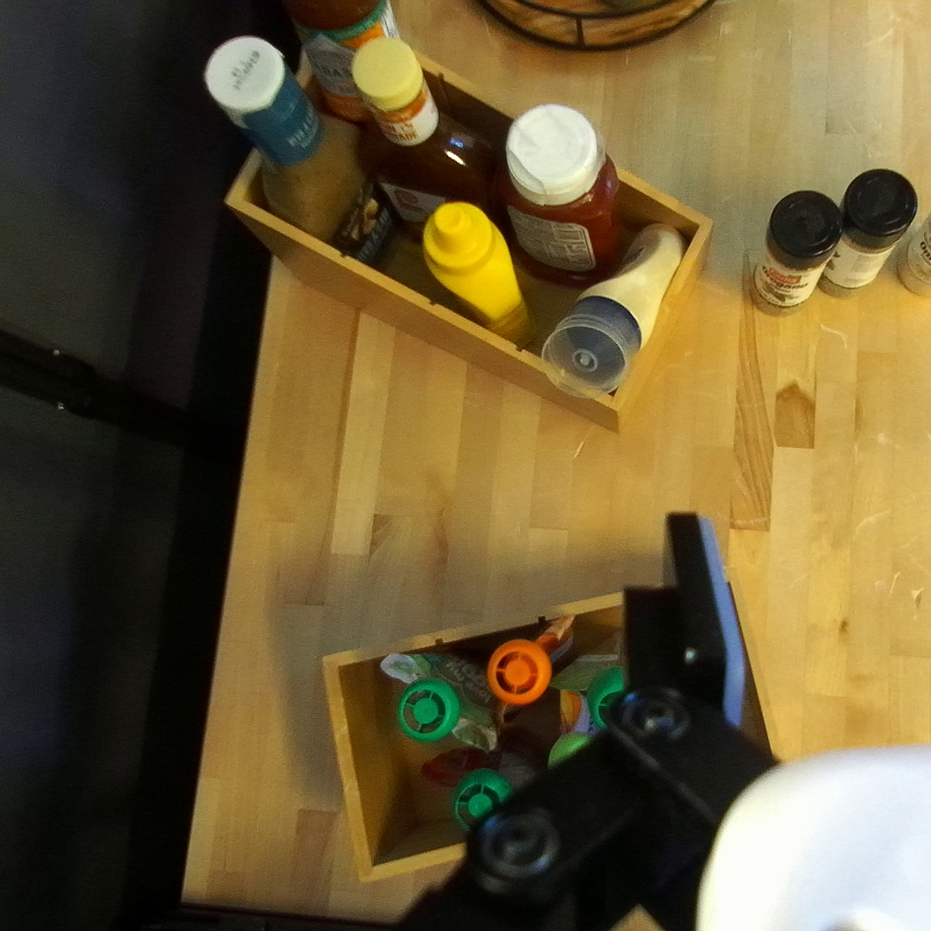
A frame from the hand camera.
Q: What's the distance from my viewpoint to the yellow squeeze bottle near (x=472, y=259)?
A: 52.3 cm
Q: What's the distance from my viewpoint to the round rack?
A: 67.9 cm
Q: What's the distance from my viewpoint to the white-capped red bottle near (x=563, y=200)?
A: 52.4 cm
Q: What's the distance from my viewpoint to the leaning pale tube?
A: 56.8 cm
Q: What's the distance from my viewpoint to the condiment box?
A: 60.7 cm
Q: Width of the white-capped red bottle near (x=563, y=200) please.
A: 6.8 cm
